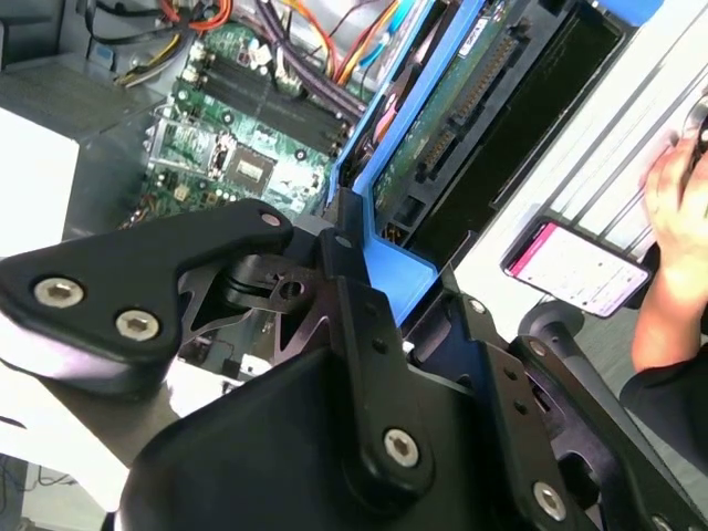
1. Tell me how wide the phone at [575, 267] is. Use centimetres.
7.5 centimetres, roughly.
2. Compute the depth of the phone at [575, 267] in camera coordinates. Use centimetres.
49.2 centimetres.
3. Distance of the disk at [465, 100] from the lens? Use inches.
Maybe 4.7 inches.
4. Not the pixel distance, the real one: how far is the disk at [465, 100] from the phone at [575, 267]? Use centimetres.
They're about 43.6 centimetres apart.
